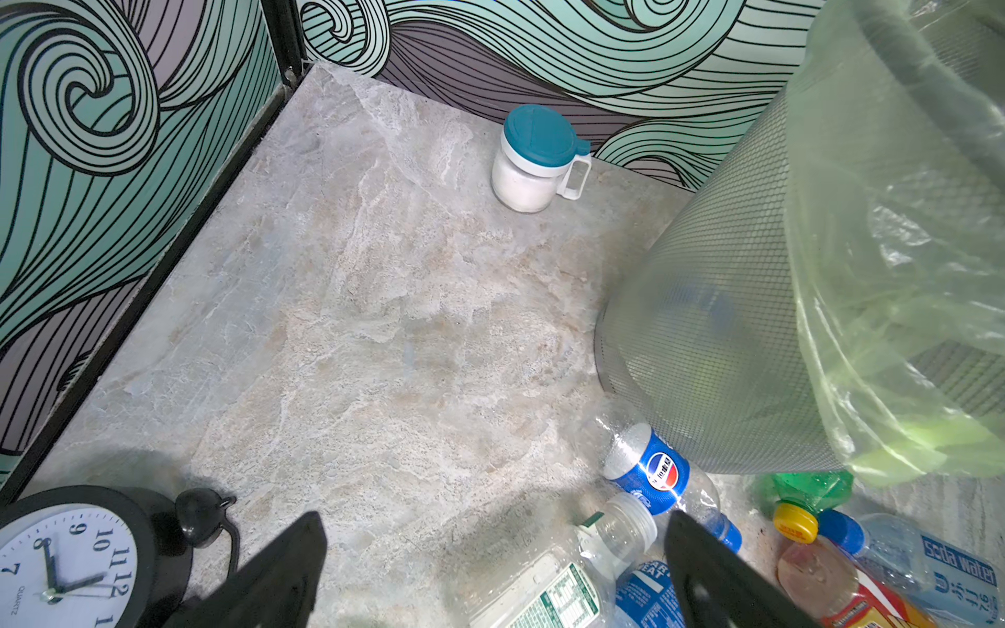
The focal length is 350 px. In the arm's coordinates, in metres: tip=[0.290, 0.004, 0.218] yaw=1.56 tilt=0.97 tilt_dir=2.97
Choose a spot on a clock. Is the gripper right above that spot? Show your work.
Clock: at (96, 552)
Spot straight below the gripper: (430, 525)
Error right in the image ≈ -0.196 m
Error up in the image ≈ -0.010 m
Image right, in the arm's axes = (cos(yaw), sin(yaw)) = (cos(1.56), sin(1.56)) = (0.011, 1.000)
Image up, in the arm's axes = (-sin(yaw), cos(yaw)) = (-1.000, 0.011)
Move = error right × image right + error up × image up = -0.196 × (0.011, 1.000) + (-0.010) × (-1.000, 0.011) = (0.008, -0.196) m
Goal = tip + move = (0.290, 0.004) + (0.008, -0.196) = (0.298, -0.192) m
Distance to move = √(0.008² + (-0.196)²) = 0.196 m
Lined up (within 0.02 m)? 0.196 ≥ 0.02, so no
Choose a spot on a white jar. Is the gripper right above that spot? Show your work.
White jar: at (539, 151)
Spot straight below the gripper: (430, 525)
Error right in the image ≈ 0.083 m
Error up in the image ≈ 0.326 m
Image right, in the arm's axes = (cos(yaw), sin(yaw)) = (cos(1.56), sin(1.56)) = (0.011, 1.000)
Image up, in the arm's axes = (-sin(yaw), cos(yaw)) = (-1.000, 0.011)
Move = error right × image right + error up × image up = 0.083 × (0.011, 1.000) + 0.326 × (-1.000, 0.011) = (-0.325, 0.087) m
Goal = tip + move = (0.290, 0.004) + (-0.325, 0.087) = (-0.035, 0.091) m
Distance to move = √((-0.325)² + 0.087²) = 0.336 m
Lined up (within 0.02 m)? 0.336 ≥ 0.02, so no
